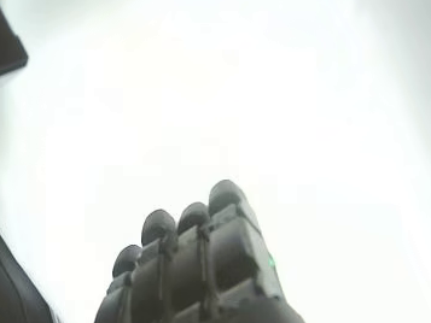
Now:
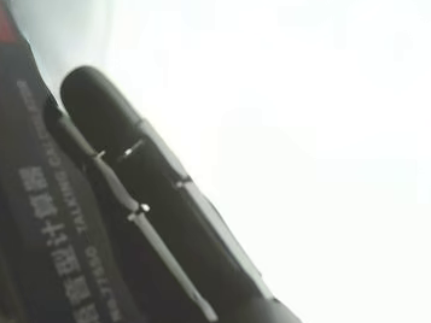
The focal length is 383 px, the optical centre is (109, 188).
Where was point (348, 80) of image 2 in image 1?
[168, 153]
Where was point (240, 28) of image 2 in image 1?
[94, 130]
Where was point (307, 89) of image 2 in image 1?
[146, 165]
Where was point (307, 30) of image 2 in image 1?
[133, 124]
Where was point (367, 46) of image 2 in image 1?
[170, 128]
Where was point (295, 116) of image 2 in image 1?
[145, 186]
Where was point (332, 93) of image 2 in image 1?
[162, 164]
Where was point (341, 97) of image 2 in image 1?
[168, 166]
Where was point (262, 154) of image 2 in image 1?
[134, 221]
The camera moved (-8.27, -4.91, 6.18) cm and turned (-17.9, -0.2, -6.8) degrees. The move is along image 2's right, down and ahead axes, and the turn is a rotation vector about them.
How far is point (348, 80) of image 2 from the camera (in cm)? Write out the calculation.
Same point in image 1: (168, 153)
Lens distortion: too large to triangulate
Depth by eye ≈ 21.5 cm
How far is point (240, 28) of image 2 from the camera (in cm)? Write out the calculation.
Same point in image 1: (94, 130)
Lens distortion: small
Without the rotation = (94, 130) rotated by (17.9, 0.2, 6.8) degrees = (109, -4)
Shift in x = 109 - 240 = -131 px
Pixels from centre = 109 - 109 = 0 px
Depth = (focal length × move right - pixels from centre × move ahead) / shift = (383 × (-8.27) - 0 × 6.18) / (-131) = (-3167.41 - 0) / (-131) = -3167.41 / (-131) = 24.2 cm
